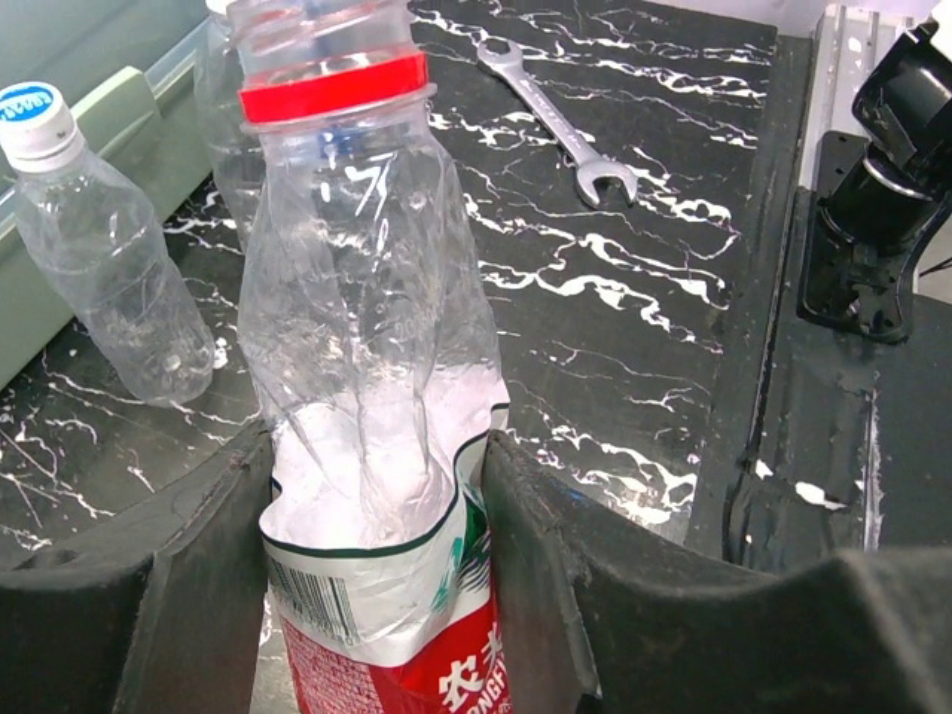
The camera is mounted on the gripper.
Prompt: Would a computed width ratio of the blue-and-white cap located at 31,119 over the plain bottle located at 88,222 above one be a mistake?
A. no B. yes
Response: B

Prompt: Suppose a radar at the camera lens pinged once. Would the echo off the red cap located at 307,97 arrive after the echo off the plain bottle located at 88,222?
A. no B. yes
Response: A

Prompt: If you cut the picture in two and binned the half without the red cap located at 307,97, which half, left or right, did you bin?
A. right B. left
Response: A

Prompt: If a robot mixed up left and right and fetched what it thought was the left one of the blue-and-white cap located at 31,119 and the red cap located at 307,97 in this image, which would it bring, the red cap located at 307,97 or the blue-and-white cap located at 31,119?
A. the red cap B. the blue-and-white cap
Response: A

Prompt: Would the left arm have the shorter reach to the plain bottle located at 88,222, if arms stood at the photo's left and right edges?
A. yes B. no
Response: A

